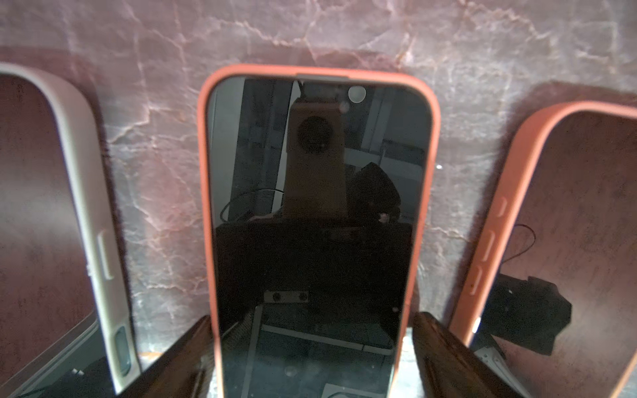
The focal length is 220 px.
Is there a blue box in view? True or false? false
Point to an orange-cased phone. 317,207
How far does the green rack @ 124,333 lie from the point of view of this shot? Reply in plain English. This image doesn't seem to have a green rack in it.
